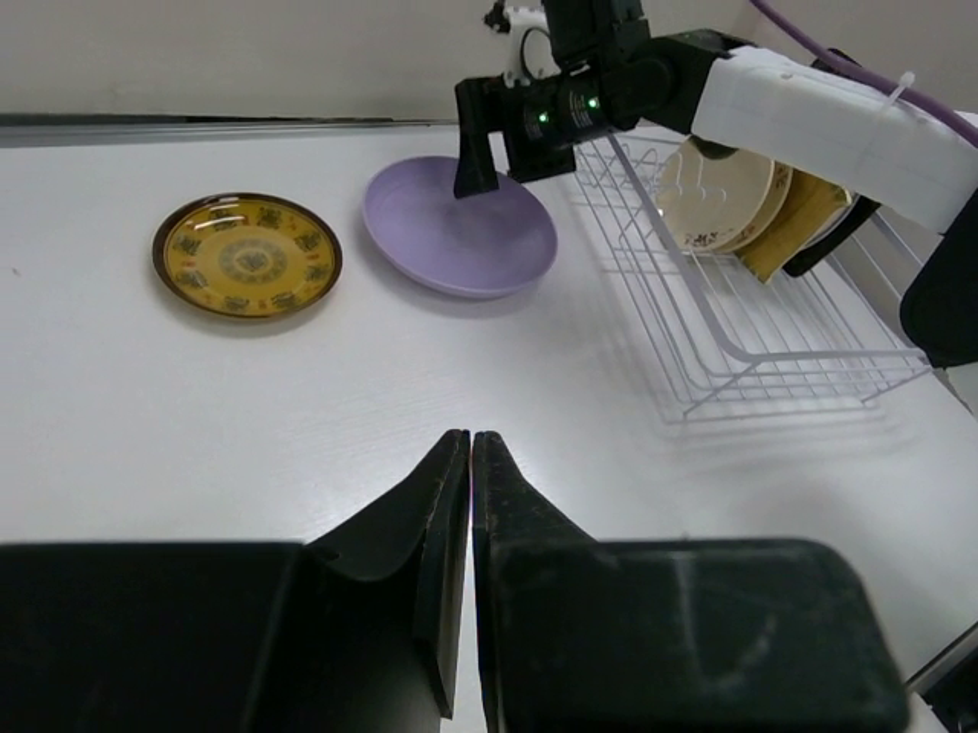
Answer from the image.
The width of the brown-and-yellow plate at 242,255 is 14.7 centimetres.
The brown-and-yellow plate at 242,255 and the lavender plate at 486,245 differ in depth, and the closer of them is the brown-and-yellow plate.
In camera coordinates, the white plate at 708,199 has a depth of 67.8 centimetres.
